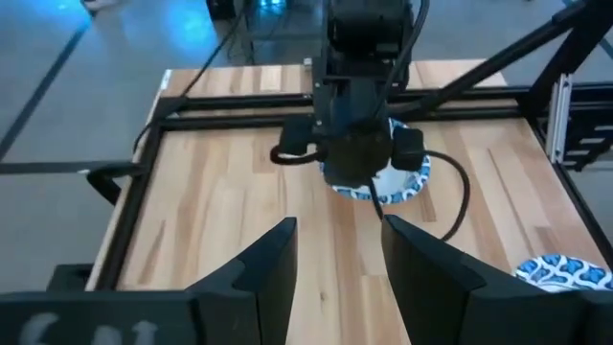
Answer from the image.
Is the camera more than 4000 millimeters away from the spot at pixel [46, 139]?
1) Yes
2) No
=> 2)
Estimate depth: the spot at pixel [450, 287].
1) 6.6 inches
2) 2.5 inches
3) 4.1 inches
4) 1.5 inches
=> 2)
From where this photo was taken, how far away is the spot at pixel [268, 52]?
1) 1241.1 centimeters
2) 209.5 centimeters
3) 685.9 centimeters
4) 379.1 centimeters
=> 2)
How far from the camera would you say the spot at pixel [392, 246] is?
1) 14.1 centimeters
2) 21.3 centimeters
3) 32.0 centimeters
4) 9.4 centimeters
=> 4)
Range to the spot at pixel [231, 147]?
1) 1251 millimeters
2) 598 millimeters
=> 2)
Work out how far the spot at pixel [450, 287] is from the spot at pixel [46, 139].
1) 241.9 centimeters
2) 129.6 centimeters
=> 1)
